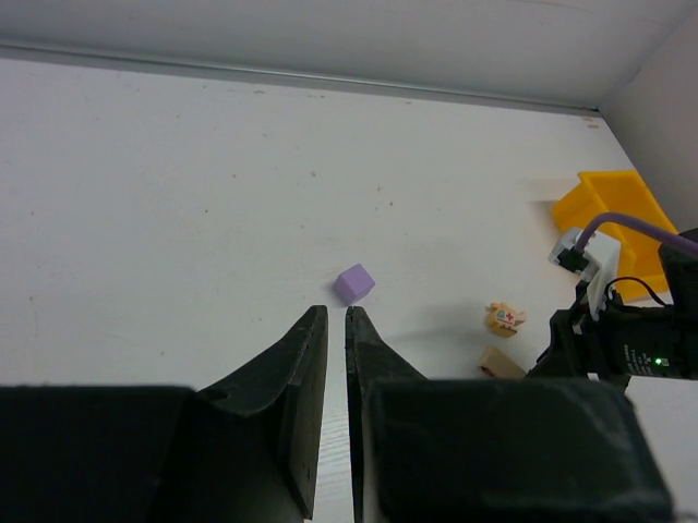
> How far does the hand need to go straight ahead to be even with the cube @ <354, 282>?
18.2 cm.
